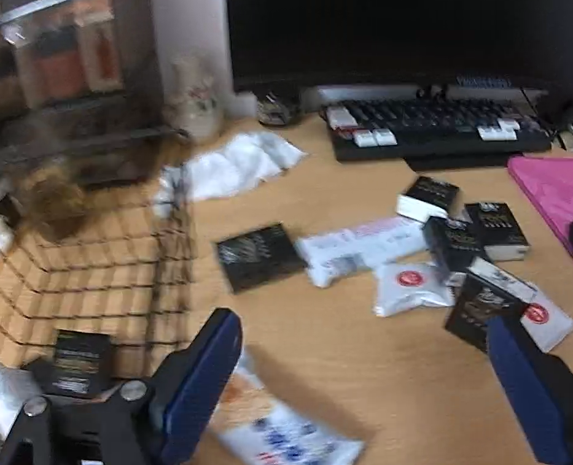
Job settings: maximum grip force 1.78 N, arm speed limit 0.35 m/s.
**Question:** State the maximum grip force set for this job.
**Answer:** 1.78 N

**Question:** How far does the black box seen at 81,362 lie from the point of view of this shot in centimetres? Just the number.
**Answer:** 23.0

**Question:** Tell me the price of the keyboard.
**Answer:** I can't tell from a photo.

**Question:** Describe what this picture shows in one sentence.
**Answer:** A gripper's two dark fingers reach over a wooden desk scattered with small black boxes and white packets, with a wire basket on the left and a keyboard and monitor at the back.

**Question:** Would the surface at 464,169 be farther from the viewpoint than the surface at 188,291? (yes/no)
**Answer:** Yes

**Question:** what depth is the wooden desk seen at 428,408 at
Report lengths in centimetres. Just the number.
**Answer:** 21.8

